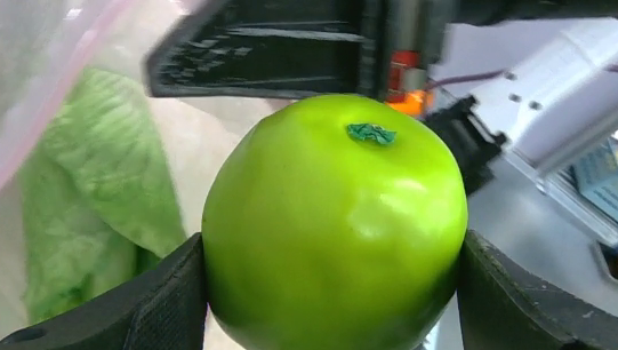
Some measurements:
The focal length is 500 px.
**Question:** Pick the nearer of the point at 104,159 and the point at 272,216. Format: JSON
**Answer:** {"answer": "point at 272,216"}

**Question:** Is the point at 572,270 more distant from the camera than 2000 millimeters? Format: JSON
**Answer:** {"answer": false}

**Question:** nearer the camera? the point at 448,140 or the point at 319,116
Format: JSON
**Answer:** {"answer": "point at 319,116"}

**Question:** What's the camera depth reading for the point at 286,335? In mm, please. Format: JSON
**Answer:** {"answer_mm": 118}

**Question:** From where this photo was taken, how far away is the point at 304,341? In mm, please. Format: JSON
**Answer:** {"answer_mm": 117}

